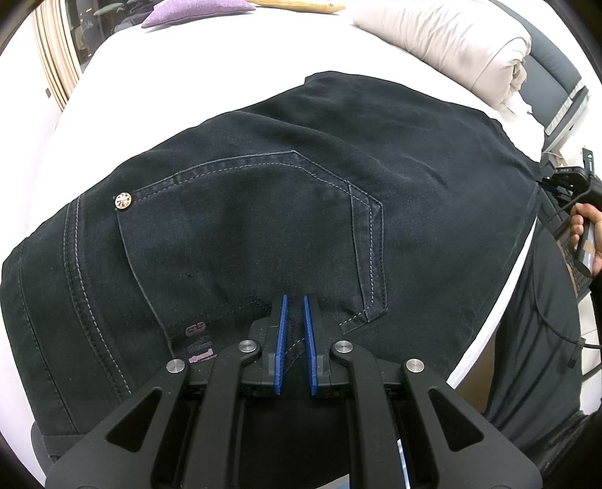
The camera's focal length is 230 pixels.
<question>Need depth of the back pocket near column 248, row 233 from the camera. Roughly is fine. Spell it out.</question>
<answer>Thirteen centimetres.</answer>
<question>Which is more close to camera, the dark pants near column 263, row 211 or the spot at column 350, row 149?</question>
<answer>The dark pants near column 263, row 211.</answer>
<question>What depth does the camera see the spot at column 211, row 318 at? Roughly is fine. Spell it out.</question>
<answer>Eleven centimetres.</answer>
